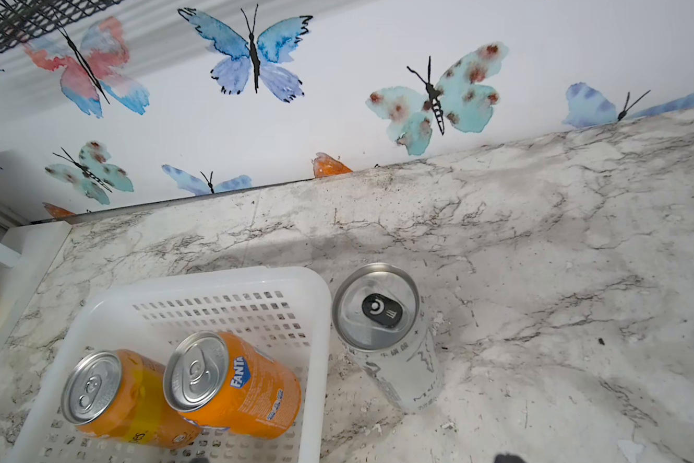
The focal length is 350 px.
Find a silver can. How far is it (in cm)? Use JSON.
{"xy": [379, 311], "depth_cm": 20.3}
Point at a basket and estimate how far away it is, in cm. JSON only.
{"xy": [267, 304], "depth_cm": 31.2}
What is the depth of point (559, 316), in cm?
31.2
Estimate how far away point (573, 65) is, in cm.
35.7
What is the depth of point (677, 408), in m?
0.257
